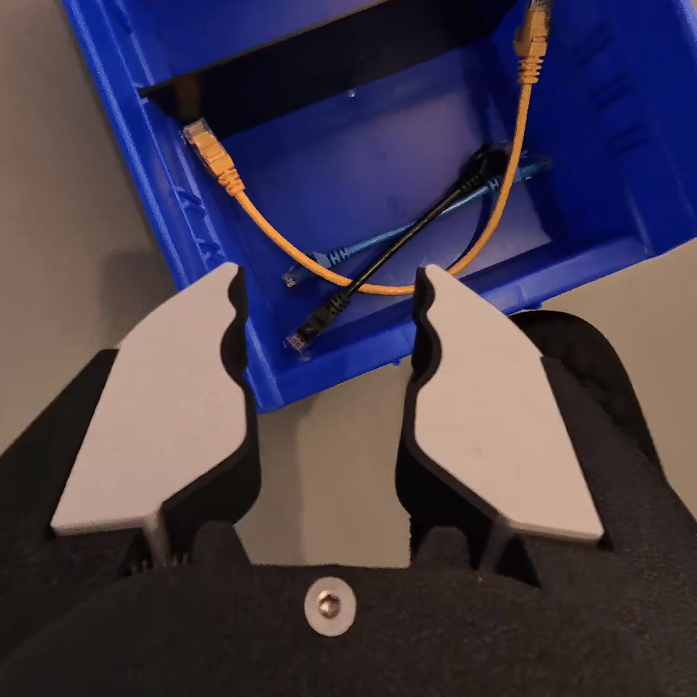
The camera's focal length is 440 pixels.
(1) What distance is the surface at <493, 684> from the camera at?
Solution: 4.9 cm
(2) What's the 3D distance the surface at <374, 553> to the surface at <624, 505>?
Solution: 23.5 cm
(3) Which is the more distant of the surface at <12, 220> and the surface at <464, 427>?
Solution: The surface at <12, 220>
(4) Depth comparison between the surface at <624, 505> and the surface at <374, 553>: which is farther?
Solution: The surface at <374, 553>
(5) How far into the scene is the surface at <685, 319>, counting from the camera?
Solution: 27.4 cm
